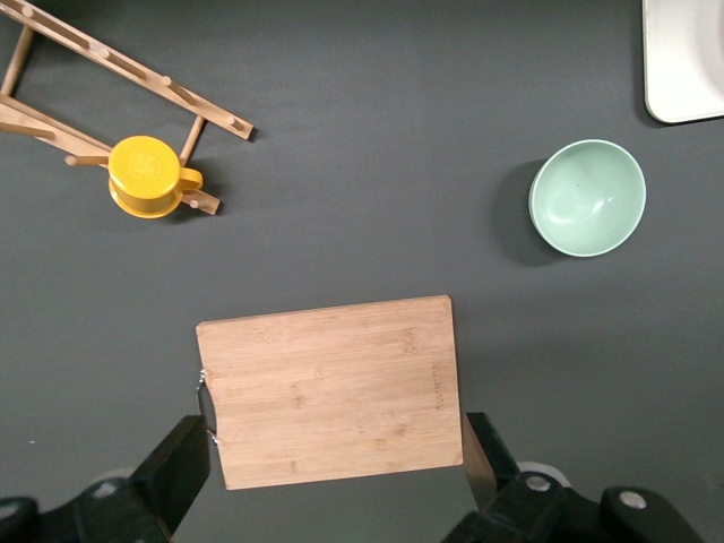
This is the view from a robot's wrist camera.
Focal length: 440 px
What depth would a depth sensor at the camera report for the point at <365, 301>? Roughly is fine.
57 centimeters
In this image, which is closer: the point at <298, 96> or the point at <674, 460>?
The point at <298, 96>
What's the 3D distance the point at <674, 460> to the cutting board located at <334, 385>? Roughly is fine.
50 centimeters
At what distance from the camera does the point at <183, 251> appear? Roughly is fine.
56 centimeters
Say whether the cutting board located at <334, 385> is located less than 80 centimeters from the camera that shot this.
Yes
